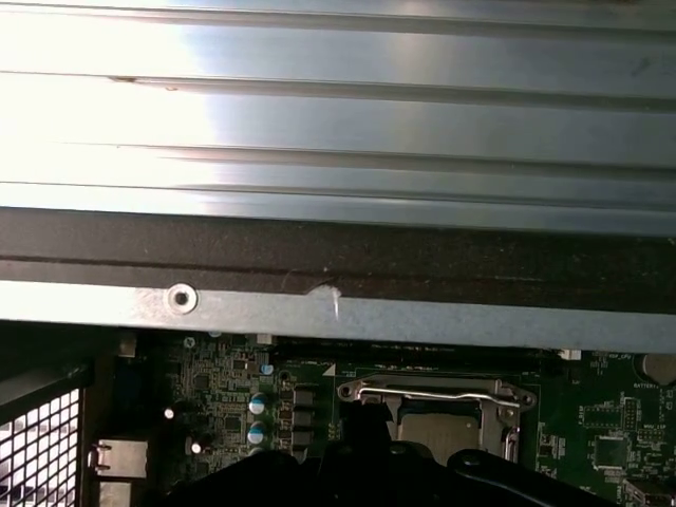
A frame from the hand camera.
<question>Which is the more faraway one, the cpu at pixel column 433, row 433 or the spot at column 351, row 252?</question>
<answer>It would be the cpu at pixel column 433, row 433.</answer>
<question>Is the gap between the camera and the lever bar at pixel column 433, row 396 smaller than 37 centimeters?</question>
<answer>yep</answer>
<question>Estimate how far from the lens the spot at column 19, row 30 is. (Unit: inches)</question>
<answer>About 9 inches.</answer>
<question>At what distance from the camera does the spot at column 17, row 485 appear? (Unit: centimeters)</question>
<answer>It's 15 centimeters away.</answer>
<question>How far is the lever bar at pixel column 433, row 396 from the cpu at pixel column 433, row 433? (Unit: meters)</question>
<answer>Around 0.02 meters.</answer>
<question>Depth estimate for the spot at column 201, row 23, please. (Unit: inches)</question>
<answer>I'd say 9 inches.</answer>
